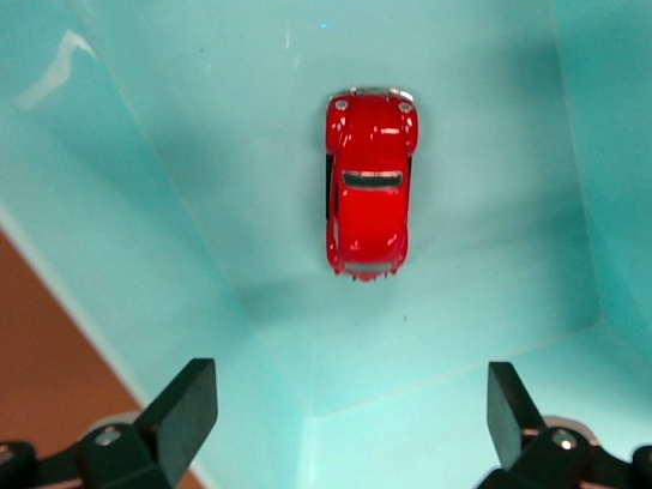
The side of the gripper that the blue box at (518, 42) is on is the right.
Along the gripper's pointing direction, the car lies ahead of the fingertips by 5.6 cm.
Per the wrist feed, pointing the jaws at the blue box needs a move up.
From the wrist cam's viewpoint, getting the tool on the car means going up.
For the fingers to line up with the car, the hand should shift 0.5 cm to the right.
